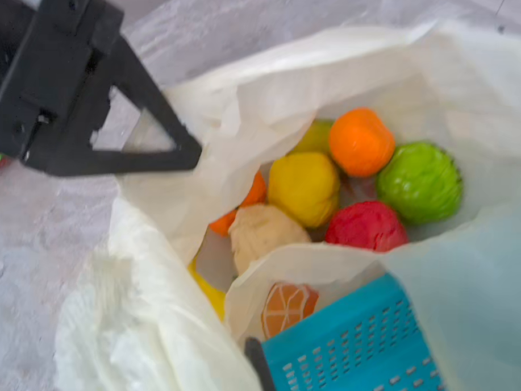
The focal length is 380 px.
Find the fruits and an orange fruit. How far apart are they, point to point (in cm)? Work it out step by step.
Fruits: pixel (366, 227), depth ≈ 24.8 cm
Orange fruit: pixel (361, 140), depth ≈ 26.4 cm
Gap in the image plane ≈ 5.3 cm
Depth gap = 26.4 - 24.8 = 1.6 cm
Straight-line distance = √(gap in the image plane² + depth gap²) = √(5.3² + 1.6²) = 5.5 cm
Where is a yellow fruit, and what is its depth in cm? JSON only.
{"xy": [304, 188], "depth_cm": 27.1}
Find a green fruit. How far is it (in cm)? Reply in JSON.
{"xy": [420, 182], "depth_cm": 25.7}
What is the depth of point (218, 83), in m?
0.215
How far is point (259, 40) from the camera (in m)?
0.541
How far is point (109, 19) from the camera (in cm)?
15.6
